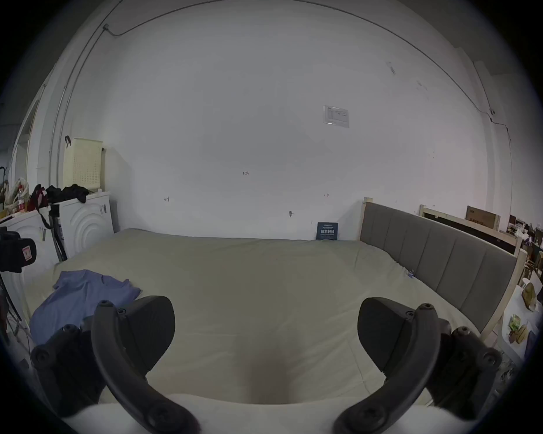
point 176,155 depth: 108.3 centimeters
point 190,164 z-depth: 110.7 centimeters
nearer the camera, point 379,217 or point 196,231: point 379,217
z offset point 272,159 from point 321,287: 51.8 centimeters
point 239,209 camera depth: 119.4 centimeters
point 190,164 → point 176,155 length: 15.5 centimeters
